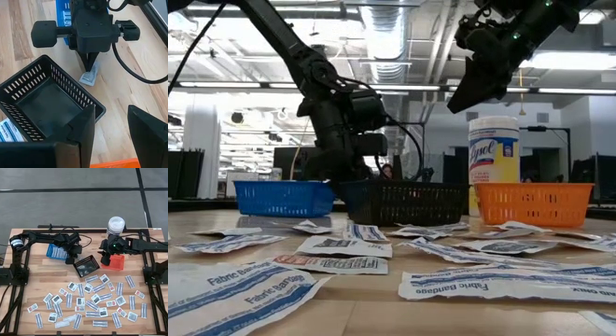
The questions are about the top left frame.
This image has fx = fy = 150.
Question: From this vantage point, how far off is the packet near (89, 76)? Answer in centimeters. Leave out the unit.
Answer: 32.4

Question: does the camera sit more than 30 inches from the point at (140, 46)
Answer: No.

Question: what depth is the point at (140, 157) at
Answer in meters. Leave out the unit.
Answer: 0.081

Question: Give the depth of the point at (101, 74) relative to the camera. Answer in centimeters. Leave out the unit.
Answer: 32.8

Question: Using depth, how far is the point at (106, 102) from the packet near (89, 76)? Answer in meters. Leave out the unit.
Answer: 0.068

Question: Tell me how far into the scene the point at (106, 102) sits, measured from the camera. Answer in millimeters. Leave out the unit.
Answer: 298

